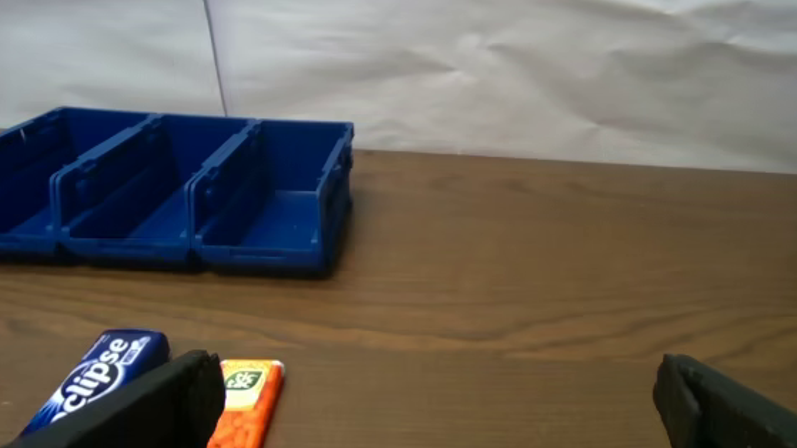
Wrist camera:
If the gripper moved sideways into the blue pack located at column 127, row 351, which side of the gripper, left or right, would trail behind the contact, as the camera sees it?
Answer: right
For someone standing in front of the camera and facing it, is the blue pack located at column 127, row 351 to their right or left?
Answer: right
